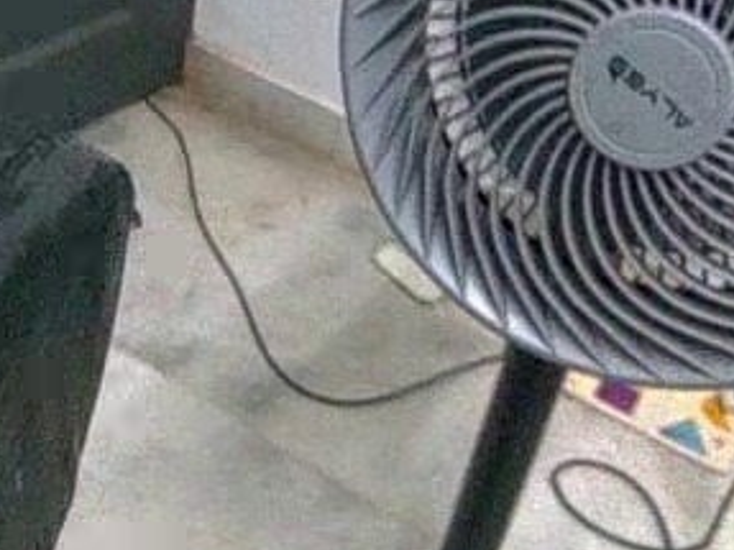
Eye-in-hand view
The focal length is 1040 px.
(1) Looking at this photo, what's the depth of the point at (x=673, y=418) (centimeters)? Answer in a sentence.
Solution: It's 118.7 cm away.
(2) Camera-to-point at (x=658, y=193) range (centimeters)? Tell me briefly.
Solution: 40.1 cm.
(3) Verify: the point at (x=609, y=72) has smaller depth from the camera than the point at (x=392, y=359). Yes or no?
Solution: Yes.
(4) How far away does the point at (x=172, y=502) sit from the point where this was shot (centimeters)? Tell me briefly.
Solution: Estimated at 99.9 cm.
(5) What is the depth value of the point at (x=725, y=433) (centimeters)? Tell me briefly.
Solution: Around 118.3 cm.
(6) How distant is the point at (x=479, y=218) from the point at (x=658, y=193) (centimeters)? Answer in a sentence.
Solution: It comes to 7.6 cm.
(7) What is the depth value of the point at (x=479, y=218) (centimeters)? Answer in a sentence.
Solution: The point at (x=479, y=218) sits about 43.7 cm away.
